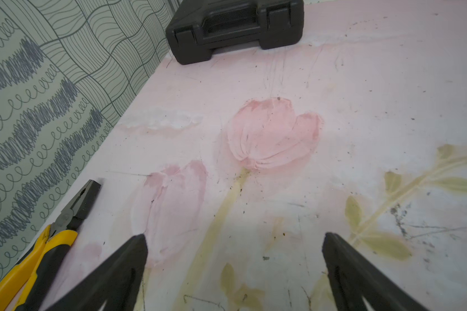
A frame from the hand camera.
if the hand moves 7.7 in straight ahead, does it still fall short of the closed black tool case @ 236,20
yes
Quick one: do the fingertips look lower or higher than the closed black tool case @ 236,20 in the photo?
lower
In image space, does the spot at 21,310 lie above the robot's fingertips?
no
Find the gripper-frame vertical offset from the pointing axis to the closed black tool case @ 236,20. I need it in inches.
up 4.4
